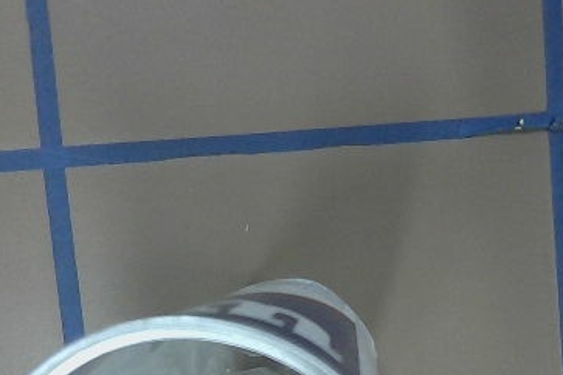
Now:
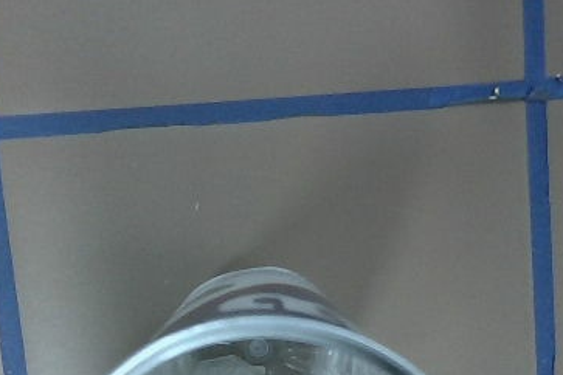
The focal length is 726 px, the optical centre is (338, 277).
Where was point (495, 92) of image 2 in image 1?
[520, 123]
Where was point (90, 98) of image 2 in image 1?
[151, 130]
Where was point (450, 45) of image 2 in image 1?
[479, 80]
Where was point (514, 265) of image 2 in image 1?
[539, 283]
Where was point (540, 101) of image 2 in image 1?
[562, 131]
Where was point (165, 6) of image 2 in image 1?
[219, 47]
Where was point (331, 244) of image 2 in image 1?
[369, 263]
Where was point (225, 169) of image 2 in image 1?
[273, 194]
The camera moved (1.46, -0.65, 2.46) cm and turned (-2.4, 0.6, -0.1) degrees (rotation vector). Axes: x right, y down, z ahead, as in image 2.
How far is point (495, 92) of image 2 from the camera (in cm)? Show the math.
In image 1: (520, 123)
Lens distortion: small
With the camera's turn undone = (520, 123) rotated by (2.4, -0.6, 0.1) degrees = (514, 92)
Parallax in x = 514 - 495 = 19 px
Pixels from centre = 514 - 338 = 176 px
Depth = (focal length * move right - pixels from centre * move ahead) / parallax = (726 * 1.46 - 176 * 2.46) / 19 = (1059.96 - 432.96) / 19 = 627 / 19 = 33.0 cm
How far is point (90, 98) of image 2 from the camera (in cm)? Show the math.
In image 1: (151, 130)
Lens distortion: small
With the camera's turn undone = (151, 130) rotated by (2.4, -0.6, 0.1) degrees = (141, 97)
Parallax in x = 141 - 90 = 51 px
Pixels from centre = 141 - 338 = -197 px
Depth = (focal length * move right - pixels from centre * move ahead) / parallax = (726 * 1.46 - (-197) * 2.46) / 51 = (1059.96 - (-484.62)) / 51 = 1544.58 / 51 = 30.3 cm
